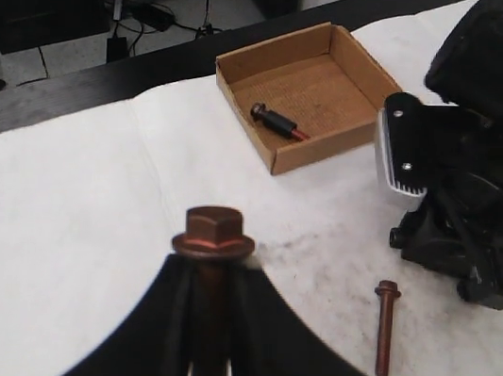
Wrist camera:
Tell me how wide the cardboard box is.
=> 17.1 centimetres
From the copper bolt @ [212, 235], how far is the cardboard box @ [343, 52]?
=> 50.5 centimetres
